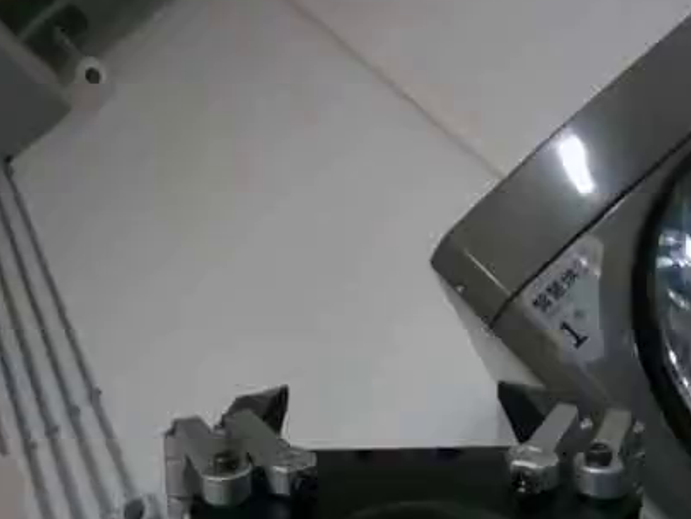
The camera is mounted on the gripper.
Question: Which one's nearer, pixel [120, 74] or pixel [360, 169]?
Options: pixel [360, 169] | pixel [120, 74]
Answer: pixel [360, 169]

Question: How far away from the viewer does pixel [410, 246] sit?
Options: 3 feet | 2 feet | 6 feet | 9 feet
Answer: 6 feet

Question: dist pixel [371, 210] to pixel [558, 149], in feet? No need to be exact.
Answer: 4 feet

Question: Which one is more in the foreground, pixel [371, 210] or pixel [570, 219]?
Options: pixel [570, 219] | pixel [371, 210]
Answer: pixel [570, 219]

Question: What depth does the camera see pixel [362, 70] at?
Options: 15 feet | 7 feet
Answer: 7 feet

